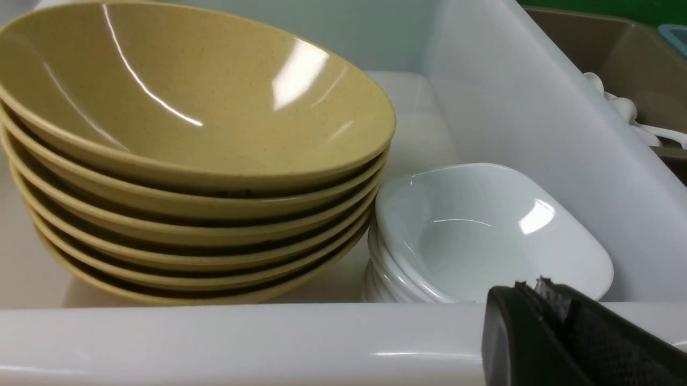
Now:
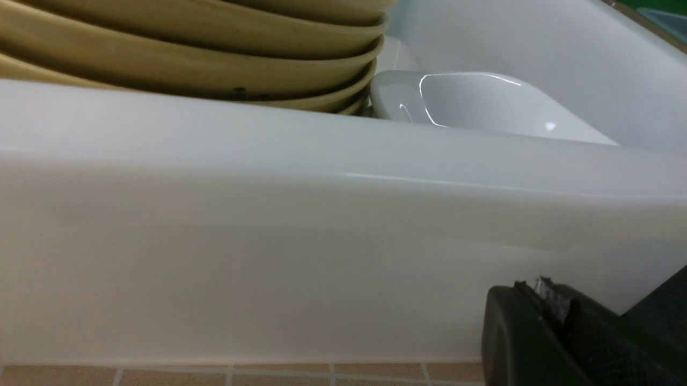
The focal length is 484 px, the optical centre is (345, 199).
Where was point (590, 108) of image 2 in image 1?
[579, 188]
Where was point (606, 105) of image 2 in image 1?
[592, 190]
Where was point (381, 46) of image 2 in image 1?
[385, 170]
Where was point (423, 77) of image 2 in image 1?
[428, 172]
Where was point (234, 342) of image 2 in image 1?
out of view
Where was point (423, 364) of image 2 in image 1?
out of view
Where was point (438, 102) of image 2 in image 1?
[440, 196]
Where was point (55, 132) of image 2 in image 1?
[155, 358]
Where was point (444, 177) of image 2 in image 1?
[414, 358]
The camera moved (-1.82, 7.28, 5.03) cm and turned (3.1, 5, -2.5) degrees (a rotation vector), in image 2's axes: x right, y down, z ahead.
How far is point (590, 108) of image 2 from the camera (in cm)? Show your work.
Match in image 1: (579, 188)
Lens distortion: small
Without the rotation = (579, 188) rotated by (-3.1, -5, 2.5) degrees = (529, 223)
Shift in y = 223 − 108 = 115 px
Pixels from centre = 223 − 199 = 24 px
Depth = (focal length × move down − pixels from centre × move ahead) / shift = (484 × 7.28 − 24 × 5.03) / 115 = (3523.52 − 120.72) / 115 = 3402.8 / 115 = 29.6 cm
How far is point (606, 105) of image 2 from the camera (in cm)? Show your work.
Match in image 1: (592, 190)
Lens distortion: small
Without the rotation = (592, 190) rotated by (-3.1, -5, 2.5) degrees = (541, 226)
Shift in y = 226 − 105 = 121 px
Pixels from centre = 226 − 199 = 27 px
Depth = (focal length × move down − pixels from centre × move ahead) / shift = (484 × 7.28 − 27 × 5.03) / 121 = (3523.52 − 135.81) / 121 = 3387.71 / 121 = 28.0 cm
